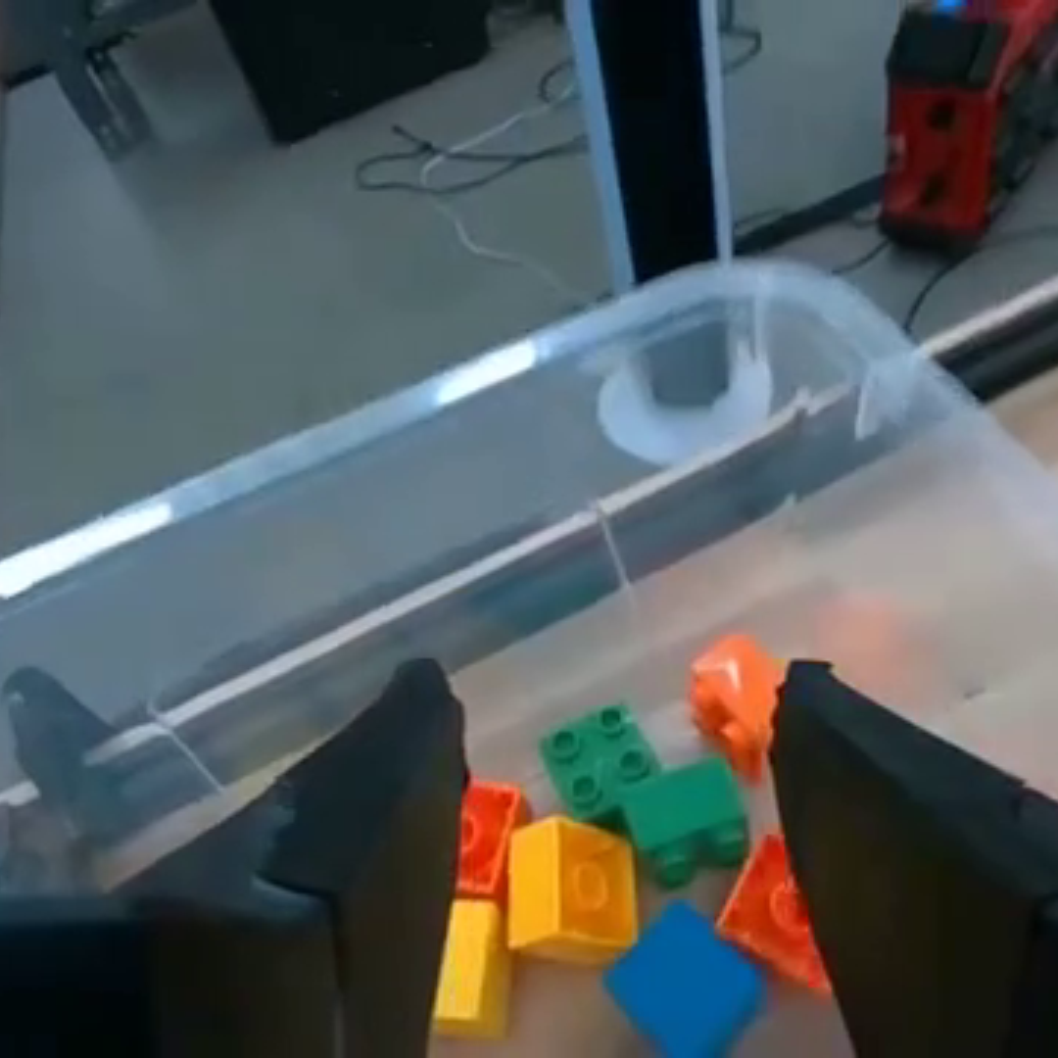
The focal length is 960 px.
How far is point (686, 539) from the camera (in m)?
0.345
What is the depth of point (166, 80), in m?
2.736
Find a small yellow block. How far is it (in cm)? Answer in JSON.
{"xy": [568, 856], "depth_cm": 26.5}
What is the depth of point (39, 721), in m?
0.253
